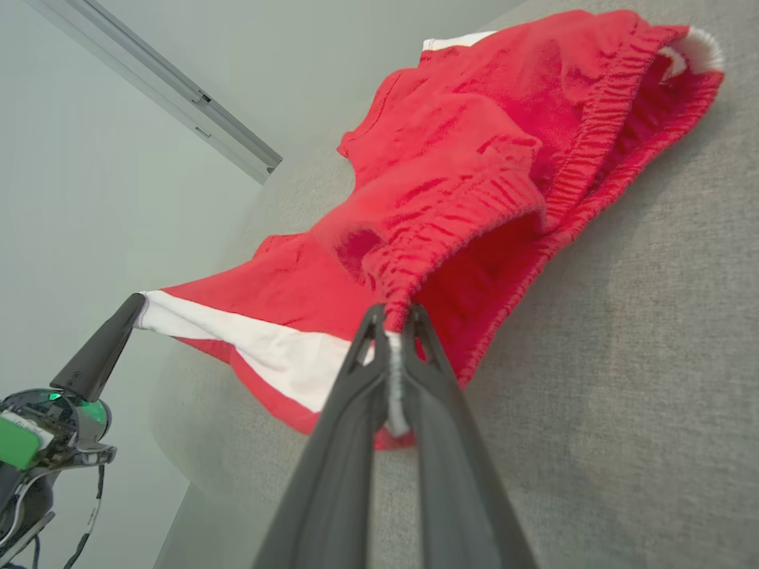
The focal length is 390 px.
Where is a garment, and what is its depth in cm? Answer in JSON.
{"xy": [590, 77], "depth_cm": 15.9}
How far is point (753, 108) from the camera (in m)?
0.146
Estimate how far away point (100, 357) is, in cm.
27.3
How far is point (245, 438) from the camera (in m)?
0.298
